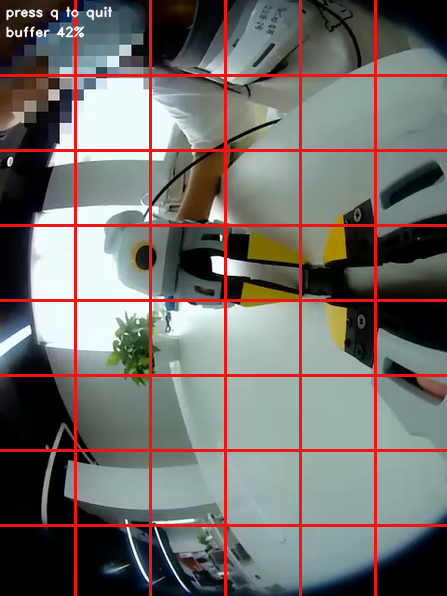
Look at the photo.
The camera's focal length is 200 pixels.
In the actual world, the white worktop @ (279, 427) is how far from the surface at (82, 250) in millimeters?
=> 2479 millimeters
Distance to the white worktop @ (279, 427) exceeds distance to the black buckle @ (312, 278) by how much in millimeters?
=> 34 millimeters
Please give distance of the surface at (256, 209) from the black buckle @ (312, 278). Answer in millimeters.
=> 127 millimeters
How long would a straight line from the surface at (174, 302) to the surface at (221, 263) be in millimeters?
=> 631 millimeters
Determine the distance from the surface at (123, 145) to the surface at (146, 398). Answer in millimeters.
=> 3355 millimeters
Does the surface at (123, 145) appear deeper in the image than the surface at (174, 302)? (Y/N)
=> Y
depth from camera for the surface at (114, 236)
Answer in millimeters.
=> 165 millimeters
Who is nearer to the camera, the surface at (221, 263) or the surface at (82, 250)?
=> The surface at (221, 263)
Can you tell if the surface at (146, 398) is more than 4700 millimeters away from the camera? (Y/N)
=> N
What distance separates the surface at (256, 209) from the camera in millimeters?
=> 222 millimeters
